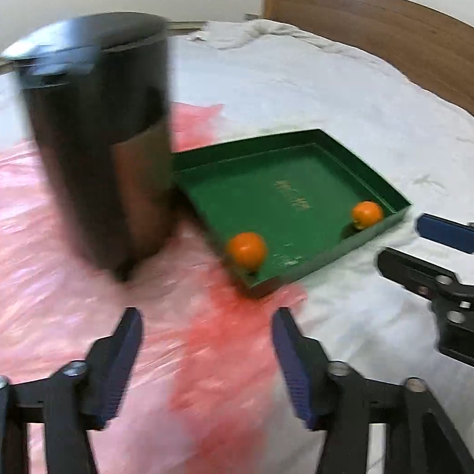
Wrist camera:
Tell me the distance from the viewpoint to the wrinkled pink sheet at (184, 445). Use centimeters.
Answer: 15.1 centimeters
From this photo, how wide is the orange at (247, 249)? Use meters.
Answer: 0.037 meters
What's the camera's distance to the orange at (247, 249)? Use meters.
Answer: 0.259 meters
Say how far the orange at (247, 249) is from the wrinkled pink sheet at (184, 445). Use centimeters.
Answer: 17.6 centimeters
